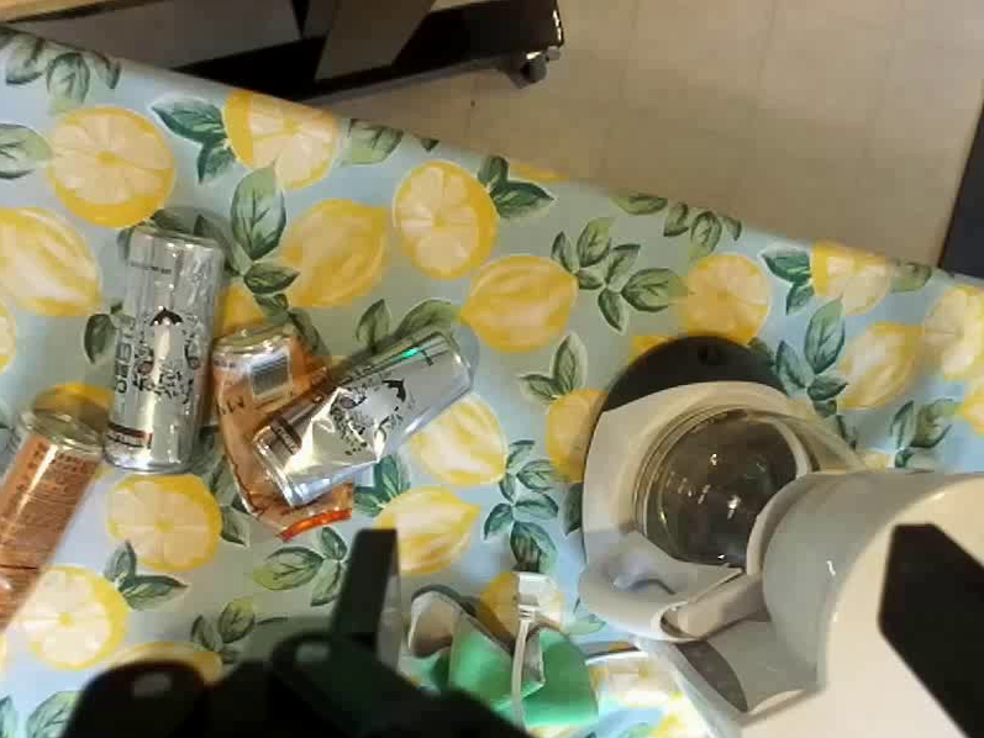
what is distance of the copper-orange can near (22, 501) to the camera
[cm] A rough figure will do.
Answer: Approx. 57 cm
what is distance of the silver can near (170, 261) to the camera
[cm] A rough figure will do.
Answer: Approx. 56 cm
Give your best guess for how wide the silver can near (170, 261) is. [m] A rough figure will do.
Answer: Approx. 0.06 m
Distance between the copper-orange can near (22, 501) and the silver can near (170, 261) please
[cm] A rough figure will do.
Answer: Approx. 18 cm
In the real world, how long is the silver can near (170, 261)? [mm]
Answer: Approx. 153 mm
